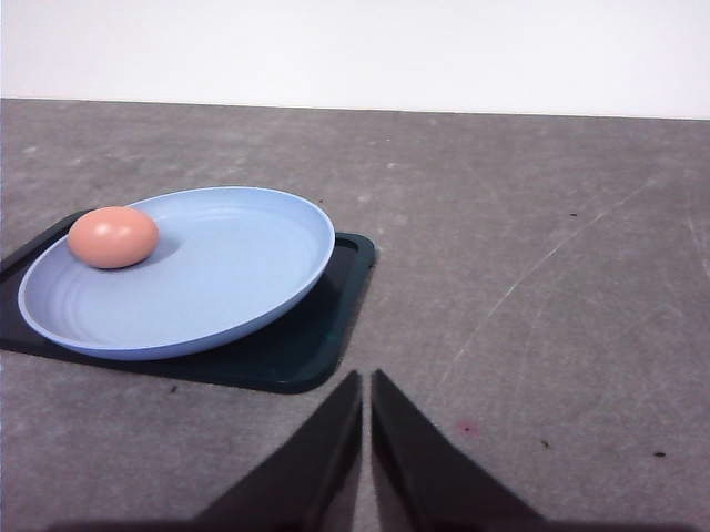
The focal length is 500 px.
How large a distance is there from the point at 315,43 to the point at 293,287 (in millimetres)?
470

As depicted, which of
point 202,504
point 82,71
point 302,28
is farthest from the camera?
point 82,71

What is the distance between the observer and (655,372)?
28.4 cm

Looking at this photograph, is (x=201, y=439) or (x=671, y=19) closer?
(x=201, y=439)

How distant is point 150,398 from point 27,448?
59 mm

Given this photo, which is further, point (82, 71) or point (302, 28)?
point (82, 71)

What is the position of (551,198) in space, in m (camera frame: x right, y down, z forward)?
(0.175, -0.061, 0.470)

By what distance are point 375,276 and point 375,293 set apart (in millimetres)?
21

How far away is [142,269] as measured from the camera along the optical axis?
0.363 meters

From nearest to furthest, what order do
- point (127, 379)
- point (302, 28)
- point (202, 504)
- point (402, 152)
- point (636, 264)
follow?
point (202, 504), point (127, 379), point (636, 264), point (402, 152), point (302, 28)

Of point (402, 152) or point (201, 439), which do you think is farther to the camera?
point (402, 152)

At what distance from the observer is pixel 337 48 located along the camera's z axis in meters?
0.682

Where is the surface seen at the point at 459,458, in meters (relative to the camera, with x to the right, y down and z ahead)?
(0.015, 0.031, 0.082)

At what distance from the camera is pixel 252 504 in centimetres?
6.8

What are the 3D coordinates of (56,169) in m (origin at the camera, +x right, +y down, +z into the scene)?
(-0.333, -0.103, 0.545)

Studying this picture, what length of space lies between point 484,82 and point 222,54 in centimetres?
36.6

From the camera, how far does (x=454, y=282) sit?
36.1 centimetres

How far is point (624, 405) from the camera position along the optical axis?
0.265m

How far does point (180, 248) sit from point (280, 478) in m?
0.340

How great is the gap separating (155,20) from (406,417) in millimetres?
765

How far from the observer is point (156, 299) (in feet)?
1.098

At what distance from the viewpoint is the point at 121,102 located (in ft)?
2.492

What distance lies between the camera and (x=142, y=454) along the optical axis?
24.3cm
